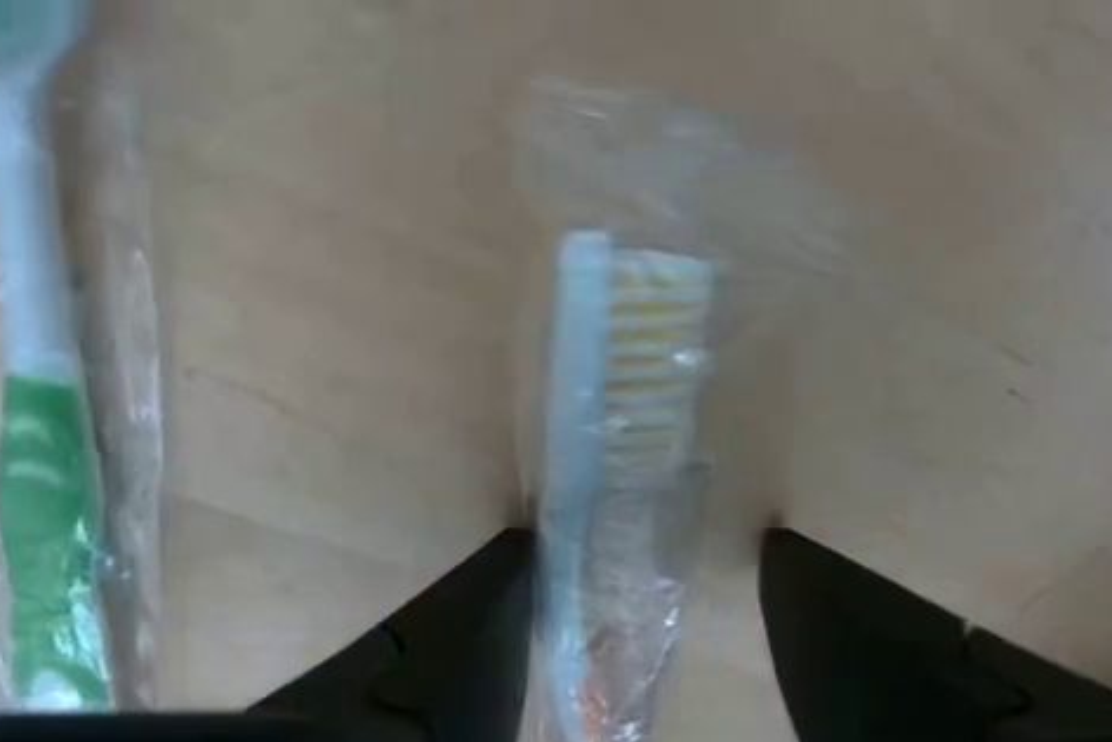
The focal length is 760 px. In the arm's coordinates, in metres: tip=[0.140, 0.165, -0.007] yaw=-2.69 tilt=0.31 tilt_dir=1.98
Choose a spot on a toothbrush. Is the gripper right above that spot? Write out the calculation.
Toothbrush: pixel (585, 495)
Where the gripper would land: (644, 557)
Offset right in the picture ~ -0.008 m
Offset up in the picture ~ 0.011 m
Picture right, in the arm's axes = (cos(yaw), sin(yaw)) = (cos(-2.69), sin(-2.69)) = (-0.900, -0.436)
Picture up, in the arm's axes = (-sin(yaw), cos(yaw)) = (0.436, -0.900)
Move = offset right * picture right + offset up * picture up = -0.008 * (-0.900, -0.436) + 0.011 * (0.436, -0.900) = (0.012, -0.006) m
New position = tip + move = (0.140, 0.165) + (0.012, -0.006) = (0.152, 0.159) m
Length of the move = sqrt(0.012**2 + (-0.006)**2) = 0.013 m
Lined up (within 0.02 m)? 0.013 < 0.02, so yes
